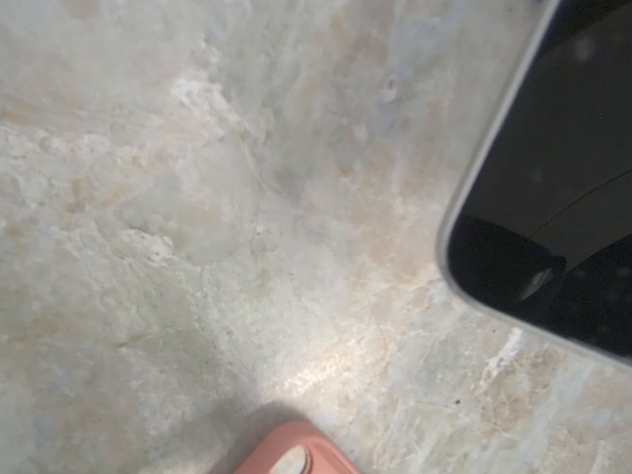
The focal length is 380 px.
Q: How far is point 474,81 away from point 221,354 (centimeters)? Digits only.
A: 12.4
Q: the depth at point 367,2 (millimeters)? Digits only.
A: 134
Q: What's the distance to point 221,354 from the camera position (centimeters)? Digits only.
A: 11.1
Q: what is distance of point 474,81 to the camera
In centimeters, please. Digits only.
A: 15.5
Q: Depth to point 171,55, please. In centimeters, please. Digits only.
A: 10.5
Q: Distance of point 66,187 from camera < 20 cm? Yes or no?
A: yes
